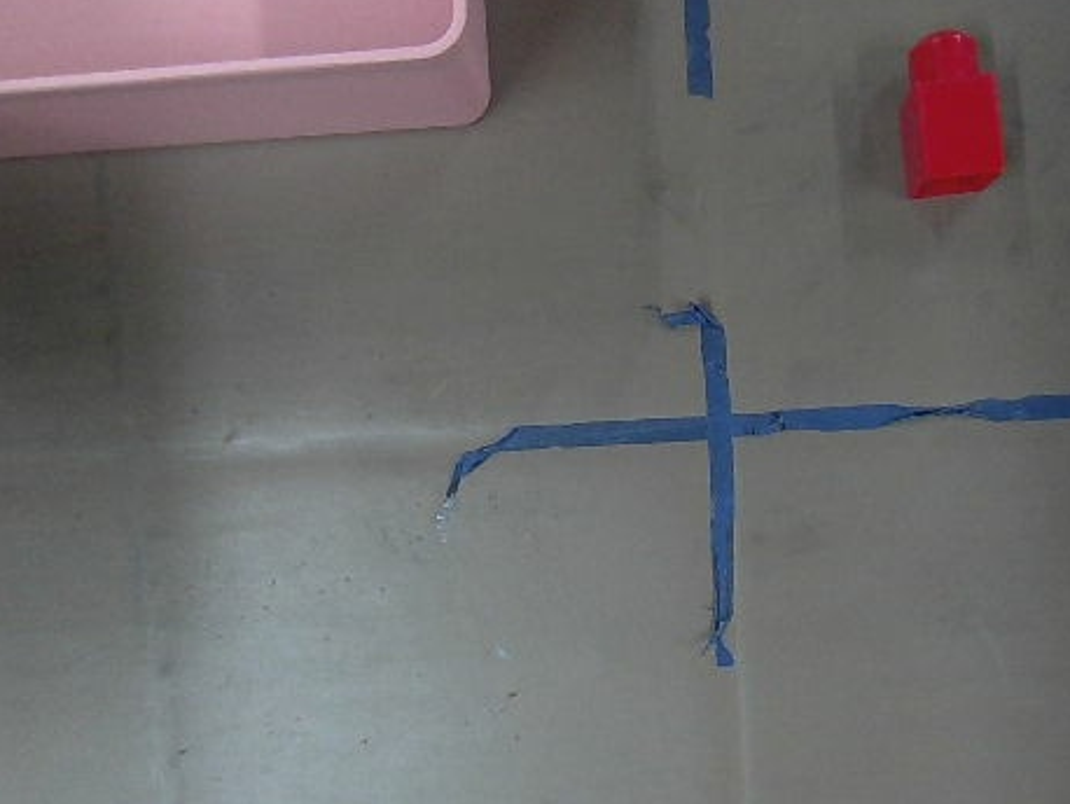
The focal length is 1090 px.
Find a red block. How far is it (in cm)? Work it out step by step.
Pixel: (952, 108)
Endpoints: (903, 117), (999, 108)
Apparent size = sqrt((999 - 903)^2 + (117 - 108)^2) = 96 px
Actual size: about 3.5 cm
Distance from the camera = focal length * actual size / apparent size = 1090 * 3.5 / 96 = 39.7 cm
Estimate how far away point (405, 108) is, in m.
0.410
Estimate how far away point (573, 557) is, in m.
0.464
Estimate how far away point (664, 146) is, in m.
0.447
